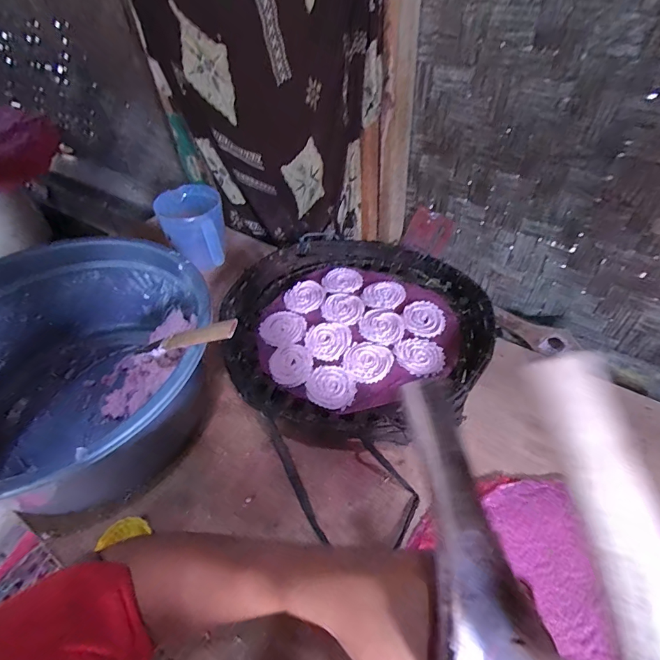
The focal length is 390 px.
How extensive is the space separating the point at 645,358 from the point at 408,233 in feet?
1.679

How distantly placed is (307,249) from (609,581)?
742mm

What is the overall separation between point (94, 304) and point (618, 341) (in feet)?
3.194

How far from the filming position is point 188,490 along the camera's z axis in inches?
21.08

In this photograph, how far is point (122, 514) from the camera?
0.513 meters

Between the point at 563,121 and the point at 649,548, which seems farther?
the point at 563,121

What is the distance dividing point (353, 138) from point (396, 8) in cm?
17.7

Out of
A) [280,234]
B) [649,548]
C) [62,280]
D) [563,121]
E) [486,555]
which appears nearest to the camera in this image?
[649,548]

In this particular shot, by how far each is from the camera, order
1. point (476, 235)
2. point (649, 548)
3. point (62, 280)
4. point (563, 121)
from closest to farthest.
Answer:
point (649, 548) → point (563, 121) → point (62, 280) → point (476, 235)

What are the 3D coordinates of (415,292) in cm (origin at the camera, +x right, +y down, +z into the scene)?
(15.8, -6.9, 72.5)

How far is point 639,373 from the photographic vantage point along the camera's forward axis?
2.328 ft

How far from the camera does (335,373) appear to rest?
1.957 ft

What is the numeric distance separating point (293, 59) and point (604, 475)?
70.6 cm

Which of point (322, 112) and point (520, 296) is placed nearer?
point (322, 112)

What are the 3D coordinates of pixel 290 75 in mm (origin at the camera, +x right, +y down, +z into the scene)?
(-66, -421, 649)

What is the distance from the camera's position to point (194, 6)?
65.7 centimetres

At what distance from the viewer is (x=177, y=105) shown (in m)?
0.865

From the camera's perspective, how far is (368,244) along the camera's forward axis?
81.9 centimetres

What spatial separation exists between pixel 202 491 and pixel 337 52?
0.652 m

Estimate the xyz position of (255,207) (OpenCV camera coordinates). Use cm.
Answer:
(-17.2, -28.1, 90.0)

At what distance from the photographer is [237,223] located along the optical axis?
3.114ft

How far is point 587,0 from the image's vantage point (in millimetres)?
485

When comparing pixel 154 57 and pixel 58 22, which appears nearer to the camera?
pixel 154 57
